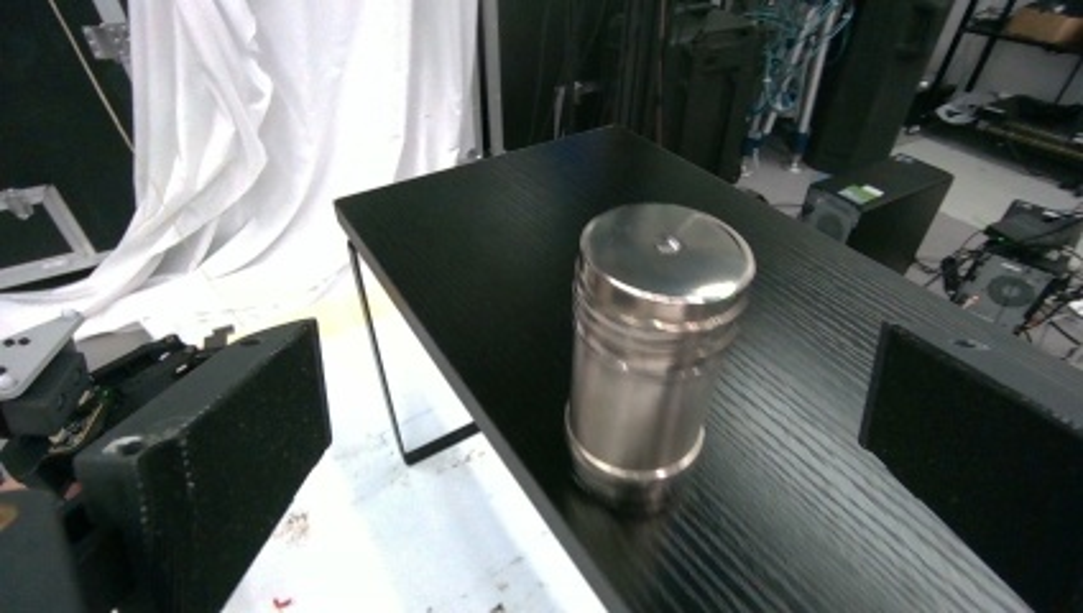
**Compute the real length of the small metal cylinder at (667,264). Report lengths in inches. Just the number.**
3.3

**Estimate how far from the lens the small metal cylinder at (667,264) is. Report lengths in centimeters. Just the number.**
12.4

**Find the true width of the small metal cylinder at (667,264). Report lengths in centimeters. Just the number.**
3.6

